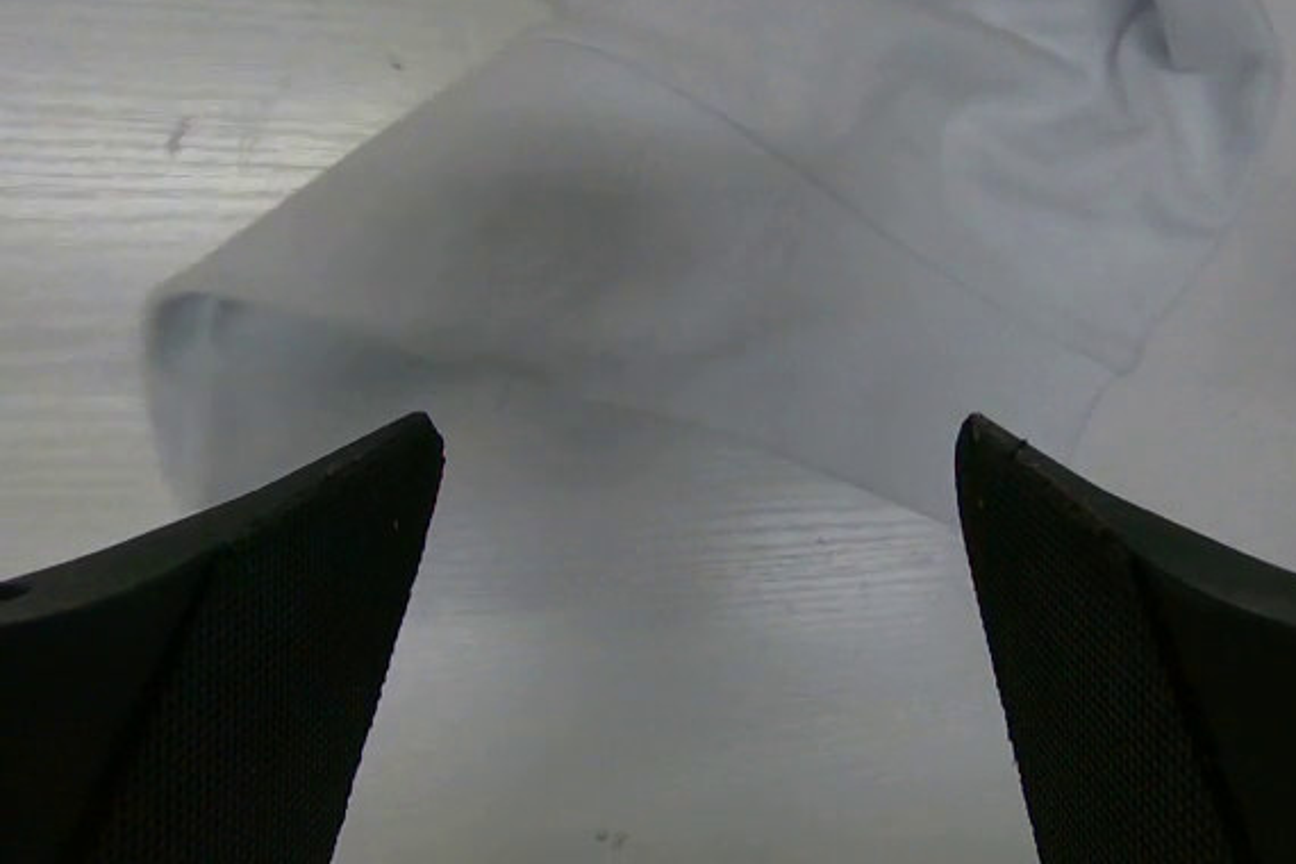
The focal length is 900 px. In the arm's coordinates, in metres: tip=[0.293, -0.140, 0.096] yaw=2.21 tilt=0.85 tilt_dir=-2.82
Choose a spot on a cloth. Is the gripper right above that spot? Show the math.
Cloth: at (881, 126)
Going straight down, the gripper lands at: (597, 364)
Gap right in the picture ≈ 0.077 m
Gap up in the picture ≈ 0.064 m
Picture right, in the arm's axes = (cos(yaw), sin(yaw)) = (cos(2.21), sin(2.21)) = (-0.597, 0.803)
Picture up, in the arm's axes = (-sin(yaw), cos(yaw)) = (-0.803, -0.597)
Move = gap right × picture right + gap up × picture up = 0.077 × (-0.597, 0.803) + 0.064 × (-0.803, -0.597) = (-0.097, 0.024) m
Goal = tip + move = (0.293, -0.140) + (-0.097, 0.024) = (0.196, -0.116) m
Distance to move = √((-0.097)² + 0.024²) = 0.100 m
Lined up (within 0.02 m)? 0.100 ≥ 0.02, so no
